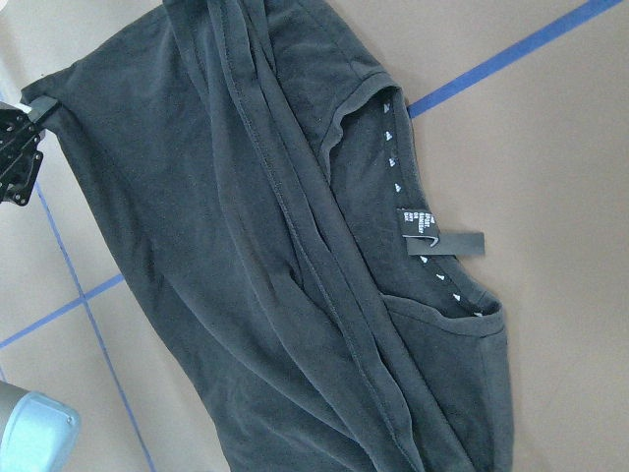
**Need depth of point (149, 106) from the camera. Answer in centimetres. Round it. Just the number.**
47

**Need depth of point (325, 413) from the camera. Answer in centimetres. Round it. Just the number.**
41

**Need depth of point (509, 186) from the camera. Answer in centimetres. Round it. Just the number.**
31

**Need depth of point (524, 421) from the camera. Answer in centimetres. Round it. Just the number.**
34

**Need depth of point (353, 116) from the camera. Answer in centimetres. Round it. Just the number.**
36

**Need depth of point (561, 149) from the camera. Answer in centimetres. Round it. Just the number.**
29

